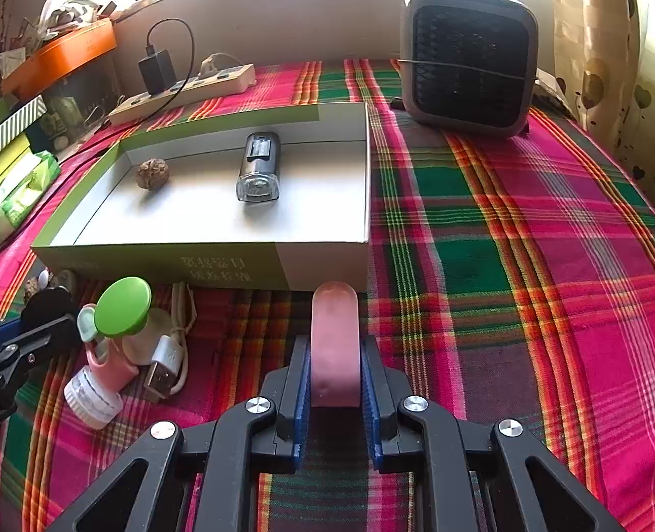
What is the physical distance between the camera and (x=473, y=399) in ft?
0.356

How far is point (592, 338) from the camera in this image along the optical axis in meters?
0.113

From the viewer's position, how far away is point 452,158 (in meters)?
0.215

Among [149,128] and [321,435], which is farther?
[149,128]

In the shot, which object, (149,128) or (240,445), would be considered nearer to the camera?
(240,445)

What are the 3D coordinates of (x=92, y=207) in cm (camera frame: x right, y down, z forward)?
(-20.7, -5.1, 21.4)

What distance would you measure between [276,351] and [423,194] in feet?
0.429

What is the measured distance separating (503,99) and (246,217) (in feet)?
0.710

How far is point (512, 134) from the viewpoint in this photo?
0.217 meters

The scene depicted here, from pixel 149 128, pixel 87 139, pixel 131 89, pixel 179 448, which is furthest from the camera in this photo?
pixel 131 89

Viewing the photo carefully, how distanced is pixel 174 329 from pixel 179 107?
38.7cm

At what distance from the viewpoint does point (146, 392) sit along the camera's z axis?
122 millimetres

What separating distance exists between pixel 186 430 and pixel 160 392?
0.051 meters

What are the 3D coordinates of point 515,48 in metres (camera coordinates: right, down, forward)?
(0.141, -0.165, 0.160)

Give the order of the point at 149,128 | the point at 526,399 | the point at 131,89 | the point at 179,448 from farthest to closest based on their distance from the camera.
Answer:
the point at 131,89
the point at 149,128
the point at 526,399
the point at 179,448

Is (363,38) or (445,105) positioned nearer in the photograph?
(445,105)

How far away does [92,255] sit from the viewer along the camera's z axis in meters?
0.144

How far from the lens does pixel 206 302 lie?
5.97 inches

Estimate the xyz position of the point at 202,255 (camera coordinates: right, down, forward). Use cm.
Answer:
(-5.6, -0.5, 13.2)

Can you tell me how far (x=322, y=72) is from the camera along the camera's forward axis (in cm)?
39.6

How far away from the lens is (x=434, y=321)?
5.25 inches

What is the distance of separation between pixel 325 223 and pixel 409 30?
0.577ft

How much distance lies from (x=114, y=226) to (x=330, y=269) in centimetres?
18.6
